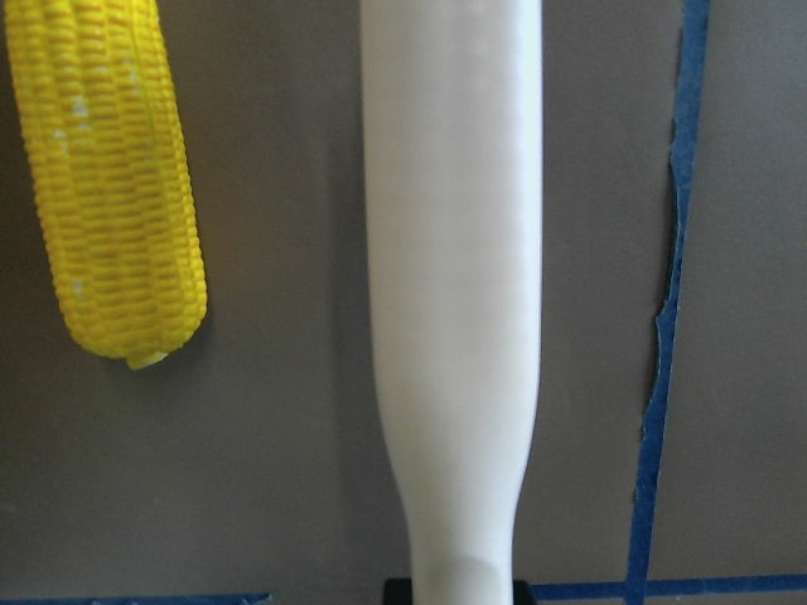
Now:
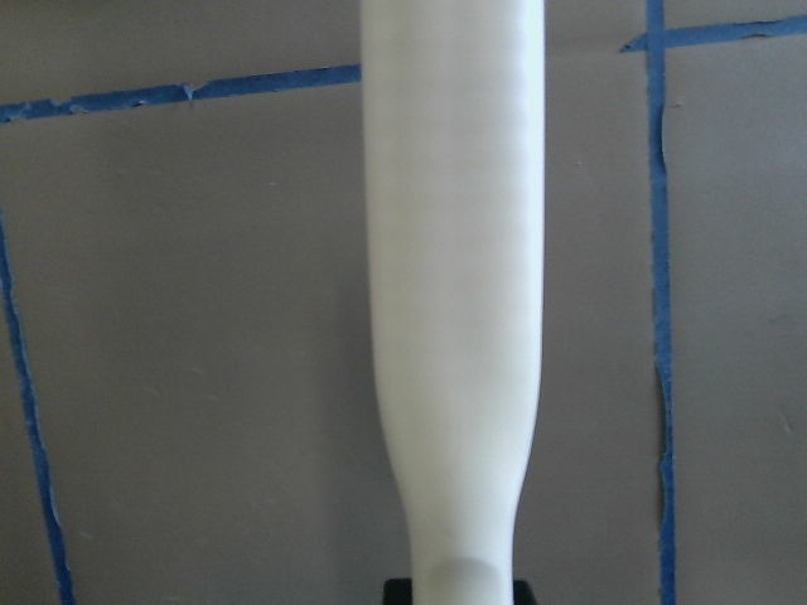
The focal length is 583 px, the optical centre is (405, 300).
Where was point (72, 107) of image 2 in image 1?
out of view
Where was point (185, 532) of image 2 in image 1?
out of view
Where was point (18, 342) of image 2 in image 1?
out of view
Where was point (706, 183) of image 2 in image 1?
out of view
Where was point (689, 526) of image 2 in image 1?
[685, 410]
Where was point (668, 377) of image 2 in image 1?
[688, 182]
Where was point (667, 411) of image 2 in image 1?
[679, 236]
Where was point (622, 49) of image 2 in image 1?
out of view
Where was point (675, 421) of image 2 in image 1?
[688, 253]
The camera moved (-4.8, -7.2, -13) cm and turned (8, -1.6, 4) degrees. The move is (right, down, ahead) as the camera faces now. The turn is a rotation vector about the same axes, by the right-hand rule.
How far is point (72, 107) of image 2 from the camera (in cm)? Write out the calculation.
In image 1: out of view, so can't triangulate
Depth ≈ 34.2 cm
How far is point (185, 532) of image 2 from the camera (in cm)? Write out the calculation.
In image 1: out of view, so can't triangulate
Depth ≈ 38.2 cm
